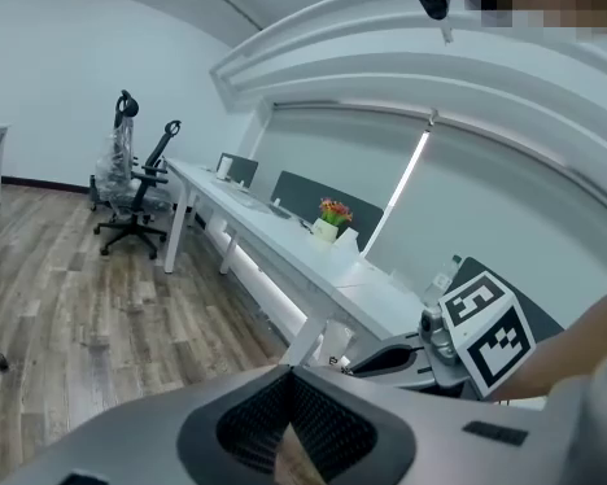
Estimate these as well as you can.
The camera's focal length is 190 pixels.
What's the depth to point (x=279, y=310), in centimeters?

141.0

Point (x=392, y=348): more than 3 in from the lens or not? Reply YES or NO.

YES

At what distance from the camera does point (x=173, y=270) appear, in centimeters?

133.8

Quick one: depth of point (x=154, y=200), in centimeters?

122.2

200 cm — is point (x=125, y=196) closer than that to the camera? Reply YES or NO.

YES

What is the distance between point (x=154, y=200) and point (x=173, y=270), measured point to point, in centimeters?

55.3

